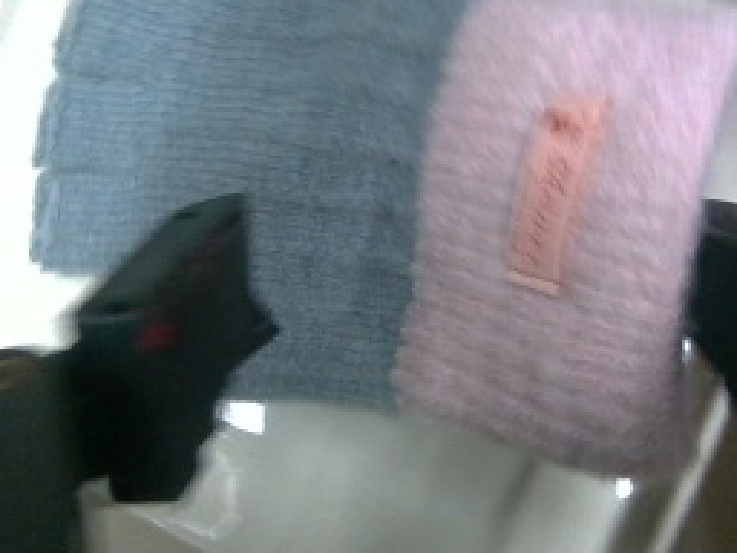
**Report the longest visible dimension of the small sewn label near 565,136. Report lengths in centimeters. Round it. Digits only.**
3

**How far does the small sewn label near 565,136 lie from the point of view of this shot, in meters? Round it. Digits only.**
0.09

